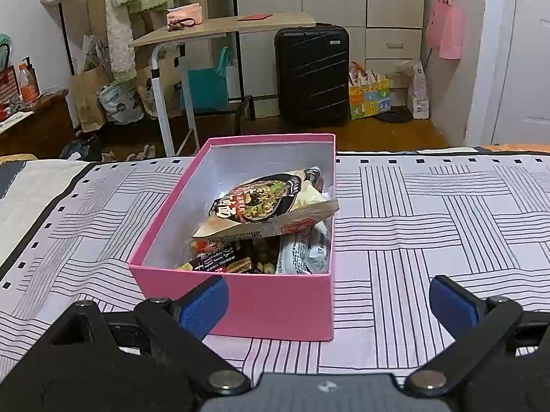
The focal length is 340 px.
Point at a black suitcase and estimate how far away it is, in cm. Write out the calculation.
Pixel: (312, 76)
Edge pixels: (277, 77), (348, 73)
Size in the image = √((348 − 277)² + (77 − 73)²) = 71 px
Physical size ≈ 34.8 cm
Distance = focal length × physical size / size in the image = 340 × 34.8 / 71 = 166.6 cm
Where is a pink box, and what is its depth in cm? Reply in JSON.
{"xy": [275, 311], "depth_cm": 31.0}
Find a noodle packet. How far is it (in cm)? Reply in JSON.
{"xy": [266, 210], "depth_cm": 34.6}
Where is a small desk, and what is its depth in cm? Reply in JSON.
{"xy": [215, 30], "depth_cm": 89.8}
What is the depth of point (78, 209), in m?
0.53
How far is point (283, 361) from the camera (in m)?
0.32
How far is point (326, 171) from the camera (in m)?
0.54
